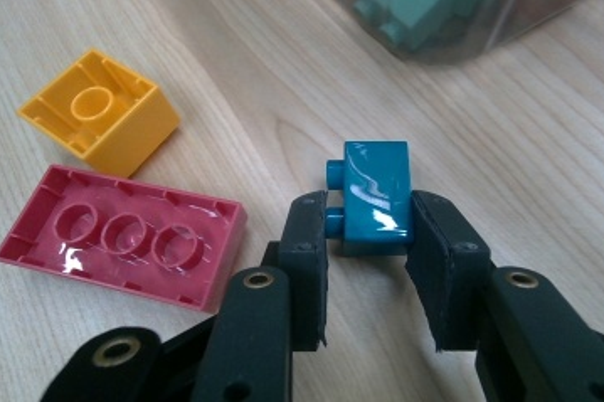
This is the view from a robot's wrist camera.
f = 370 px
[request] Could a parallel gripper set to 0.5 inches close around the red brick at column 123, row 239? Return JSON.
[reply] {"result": false}
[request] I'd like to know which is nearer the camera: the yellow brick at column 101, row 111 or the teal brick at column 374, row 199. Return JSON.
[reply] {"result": "teal brick"}
